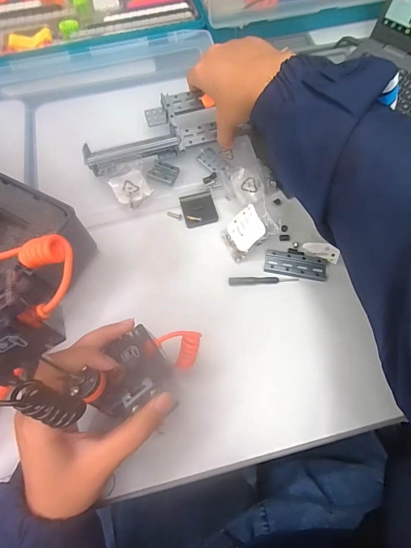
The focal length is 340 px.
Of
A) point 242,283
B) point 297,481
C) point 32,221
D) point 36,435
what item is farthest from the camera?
point 297,481

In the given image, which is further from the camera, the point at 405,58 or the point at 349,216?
the point at 405,58

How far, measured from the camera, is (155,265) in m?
0.365

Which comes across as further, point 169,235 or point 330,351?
point 169,235

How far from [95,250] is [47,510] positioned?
22.4cm

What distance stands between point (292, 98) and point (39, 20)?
1.464 ft

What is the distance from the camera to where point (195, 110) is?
1.348 ft

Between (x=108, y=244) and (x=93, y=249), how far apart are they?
0.022 meters

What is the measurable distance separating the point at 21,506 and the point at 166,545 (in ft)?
0.785

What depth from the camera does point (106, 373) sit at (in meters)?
0.236

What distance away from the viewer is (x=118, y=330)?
0.844 ft

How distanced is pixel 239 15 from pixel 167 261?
1.240 feet

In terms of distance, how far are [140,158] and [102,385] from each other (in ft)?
0.904

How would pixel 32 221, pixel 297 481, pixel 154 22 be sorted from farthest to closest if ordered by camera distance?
1. pixel 154 22
2. pixel 297 481
3. pixel 32 221

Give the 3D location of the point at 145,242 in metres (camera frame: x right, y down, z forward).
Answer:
(-0.066, -0.035, 0.376)

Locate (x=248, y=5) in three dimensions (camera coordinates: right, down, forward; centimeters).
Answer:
(6.1, -38.2, 47.9)

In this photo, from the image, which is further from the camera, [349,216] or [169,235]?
[169,235]

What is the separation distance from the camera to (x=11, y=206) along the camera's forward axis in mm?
309

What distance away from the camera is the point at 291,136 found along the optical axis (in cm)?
25.3

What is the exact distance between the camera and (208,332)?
0.333 meters

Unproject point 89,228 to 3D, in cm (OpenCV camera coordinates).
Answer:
(-12.6, -4.9, 36.9)

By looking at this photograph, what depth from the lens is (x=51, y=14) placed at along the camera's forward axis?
0.494 metres

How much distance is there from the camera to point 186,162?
16.11 inches
